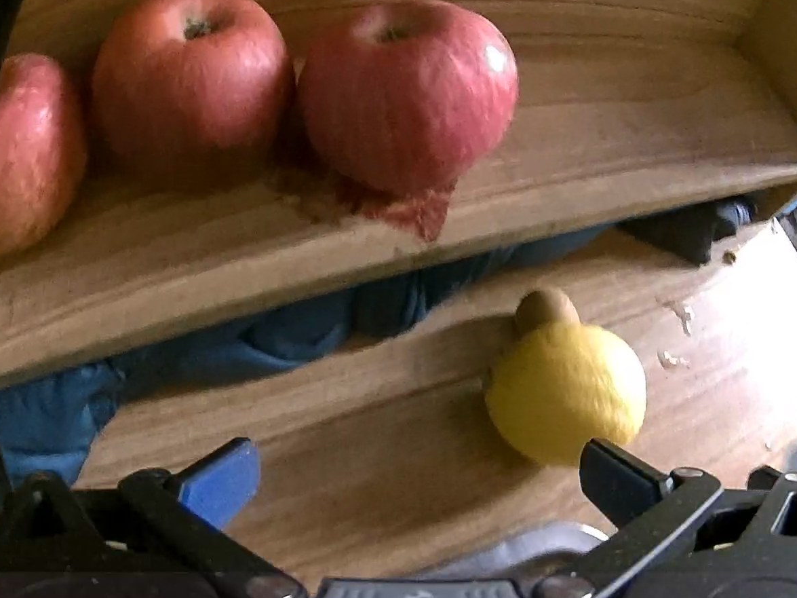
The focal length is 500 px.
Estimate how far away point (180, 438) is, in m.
0.184
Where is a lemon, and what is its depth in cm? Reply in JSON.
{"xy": [571, 384], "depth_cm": 16.5}
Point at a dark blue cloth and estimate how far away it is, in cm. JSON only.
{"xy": [47, 421], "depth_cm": 14.2}
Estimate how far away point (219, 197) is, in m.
0.154
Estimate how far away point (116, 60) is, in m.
0.109
